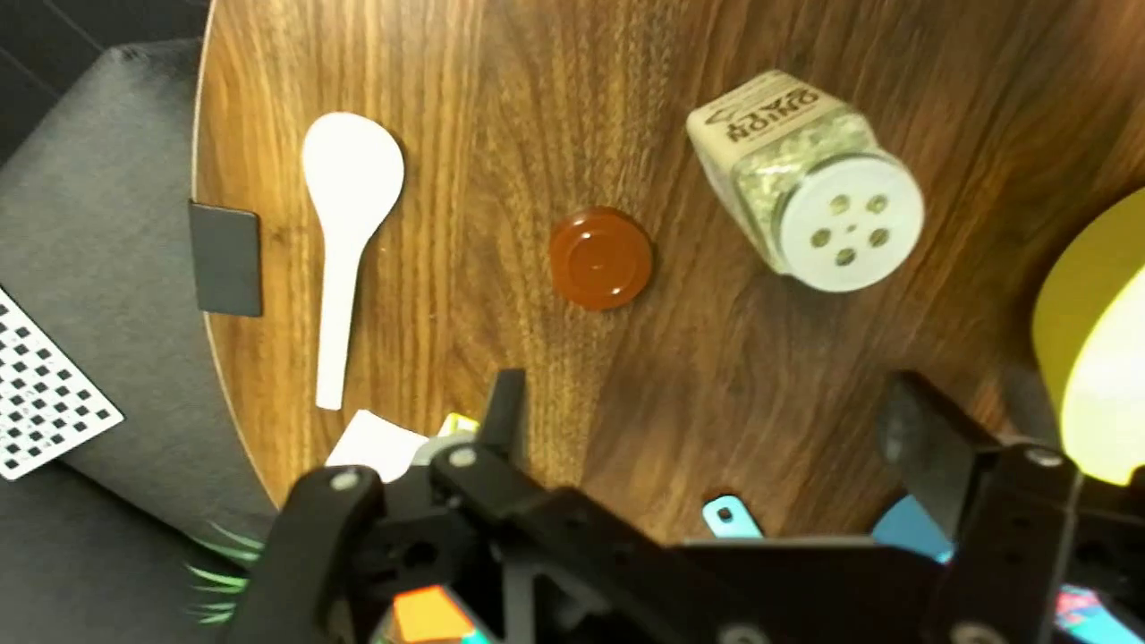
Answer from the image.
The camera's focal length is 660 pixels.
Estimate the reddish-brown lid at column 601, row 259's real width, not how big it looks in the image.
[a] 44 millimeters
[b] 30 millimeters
[a] 44 millimeters
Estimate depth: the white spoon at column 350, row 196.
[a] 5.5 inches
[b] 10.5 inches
[b] 10.5 inches
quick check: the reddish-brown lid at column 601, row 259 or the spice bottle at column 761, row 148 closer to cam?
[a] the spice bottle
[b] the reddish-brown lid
[a] the spice bottle
